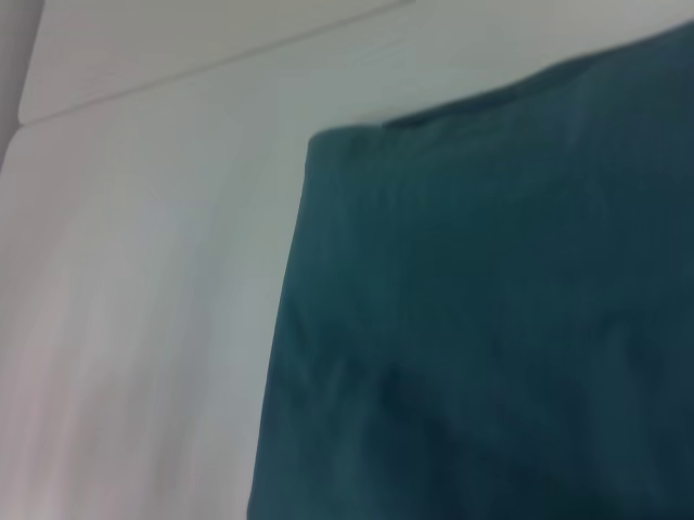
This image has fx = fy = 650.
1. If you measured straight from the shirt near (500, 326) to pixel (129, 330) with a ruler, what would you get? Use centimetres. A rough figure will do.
About 31 centimetres.
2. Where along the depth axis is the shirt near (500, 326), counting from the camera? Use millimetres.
About 304 millimetres.
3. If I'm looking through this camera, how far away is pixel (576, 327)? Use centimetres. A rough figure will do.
About 28 centimetres.
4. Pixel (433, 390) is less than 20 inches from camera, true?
Yep.
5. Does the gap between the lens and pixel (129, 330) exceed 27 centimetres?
Yep.
